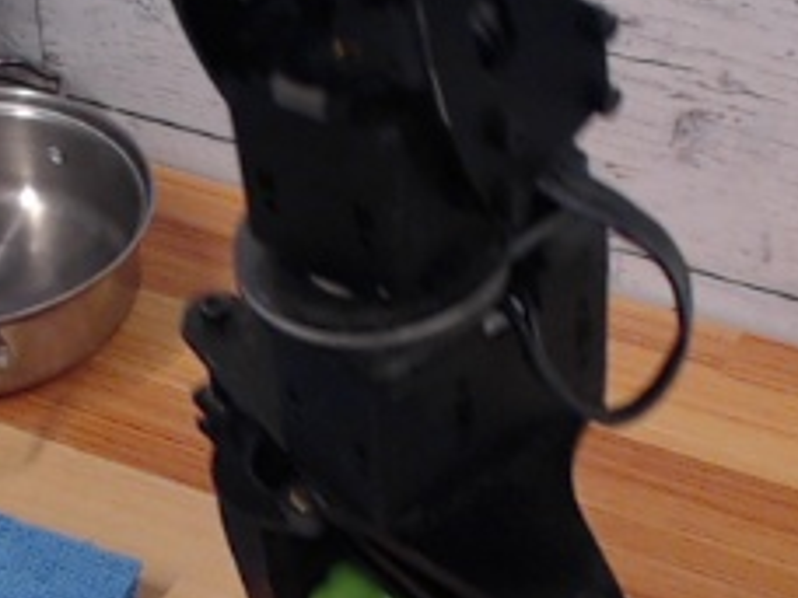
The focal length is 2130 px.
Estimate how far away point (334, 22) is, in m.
0.280
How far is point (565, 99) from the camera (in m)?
0.288
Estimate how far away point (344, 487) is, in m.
0.330
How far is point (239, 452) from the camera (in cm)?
36.1
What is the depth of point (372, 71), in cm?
27.2
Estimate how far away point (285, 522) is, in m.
0.362
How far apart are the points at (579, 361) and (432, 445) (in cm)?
3.0
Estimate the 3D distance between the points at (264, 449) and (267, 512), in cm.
1.1
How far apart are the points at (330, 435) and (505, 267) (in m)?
0.040
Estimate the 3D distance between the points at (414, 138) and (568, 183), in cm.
4.2
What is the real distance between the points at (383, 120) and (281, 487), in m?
0.102
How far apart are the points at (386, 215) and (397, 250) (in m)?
0.006
